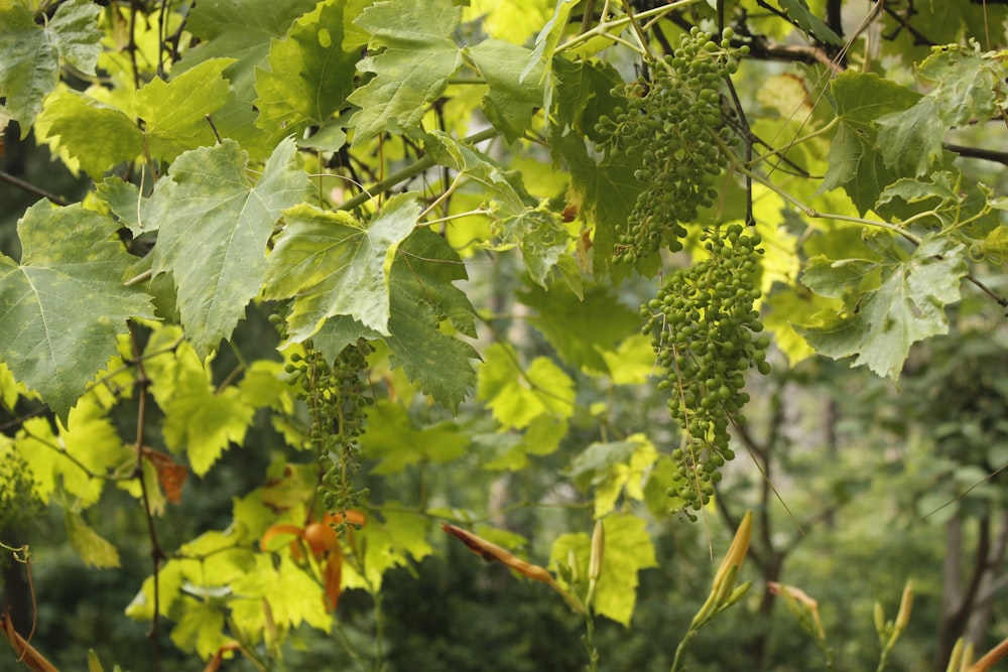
Input: the depth at the hanging grape bunch located at column 708, row 353? Tell me briefly.
Output: The depth is 0.839 m.
Input: Range to the spot at column 232, row 264? Tell me briefly.
Output: I'd say 0.841 m.
Input: Determine the distance from the spot at column 309, row 39 to the hanging grape bunch located at column 708, row 353. Tell me briefly.
Output: roughly 0.336 m
Input: Depth to the grape leaf located at column 220, row 232, please. Tell me briefly.
Output: The camera is 0.856 m from the grape leaf located at column 220, row 232.
Input: Tell me how far into the scene the spot at column 426, row 1 sits, measured from the camera. Tell me briefly.
Output: Its depth is about 0.916 m.
Input: Could you estimate how far the spot at column 920, row 152 is from the camera? Tell me briefly.
Output: That's 0.905 m.
Input: Would you say the spot at column 309, row 39 lies more than 2 m from where the camera is?
Output: No
